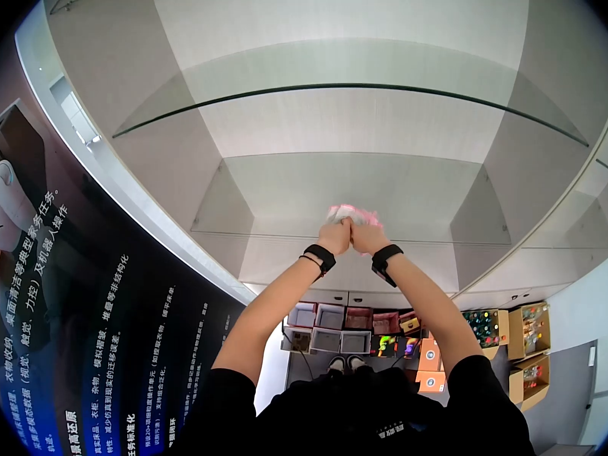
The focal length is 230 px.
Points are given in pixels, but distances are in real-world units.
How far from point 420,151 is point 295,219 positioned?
0.609 metres

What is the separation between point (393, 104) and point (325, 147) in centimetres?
27.0

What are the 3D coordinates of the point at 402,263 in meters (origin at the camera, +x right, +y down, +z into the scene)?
(0.168, 0.060, 0.370)

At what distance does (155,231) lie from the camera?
0.531m

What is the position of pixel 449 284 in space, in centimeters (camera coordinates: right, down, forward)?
(62.0, 24.3, 84.1)

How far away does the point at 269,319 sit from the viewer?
0.329 metres

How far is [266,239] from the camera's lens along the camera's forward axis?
1.117 metres

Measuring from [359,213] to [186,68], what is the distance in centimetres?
64.5

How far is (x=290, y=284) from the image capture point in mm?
379

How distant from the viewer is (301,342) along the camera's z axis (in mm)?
1315

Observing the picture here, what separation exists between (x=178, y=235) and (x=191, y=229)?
68mm

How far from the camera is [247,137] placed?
0.742 meters

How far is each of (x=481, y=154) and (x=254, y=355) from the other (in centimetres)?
89.8

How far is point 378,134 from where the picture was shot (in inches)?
26.19

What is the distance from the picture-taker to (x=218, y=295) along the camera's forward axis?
90.5 cm

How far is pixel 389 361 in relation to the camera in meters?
1.100

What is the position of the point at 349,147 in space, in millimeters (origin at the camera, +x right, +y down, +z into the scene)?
(149, -267, 728)
